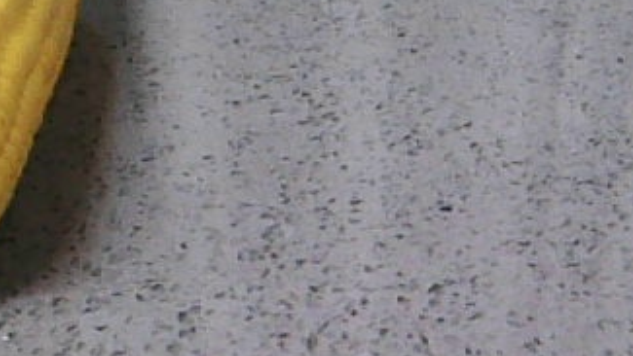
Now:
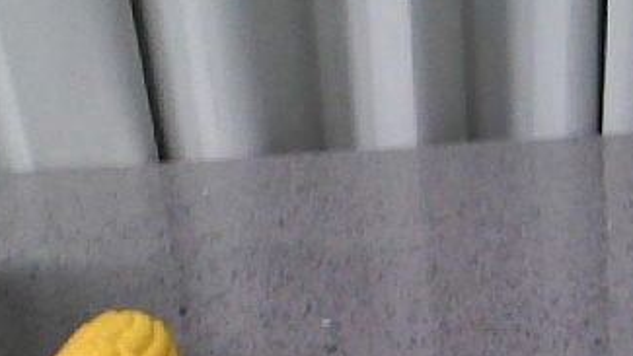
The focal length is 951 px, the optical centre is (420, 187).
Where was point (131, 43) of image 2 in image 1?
out of view
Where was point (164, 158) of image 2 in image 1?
out of view
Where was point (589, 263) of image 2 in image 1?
out of view
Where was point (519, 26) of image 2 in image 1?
out of view
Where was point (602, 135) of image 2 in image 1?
out of view
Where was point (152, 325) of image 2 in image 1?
out of view
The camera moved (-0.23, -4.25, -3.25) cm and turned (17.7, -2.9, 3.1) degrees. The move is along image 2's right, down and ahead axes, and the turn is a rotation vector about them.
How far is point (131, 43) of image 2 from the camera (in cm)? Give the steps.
Match in image 1: out of view, so can't triangulate
Estimated depth ~ 63.0 cm
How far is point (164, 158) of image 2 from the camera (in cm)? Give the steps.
Match in image 1: out of view, so can't triangulate
Estimated depth ~ 66.5 cm
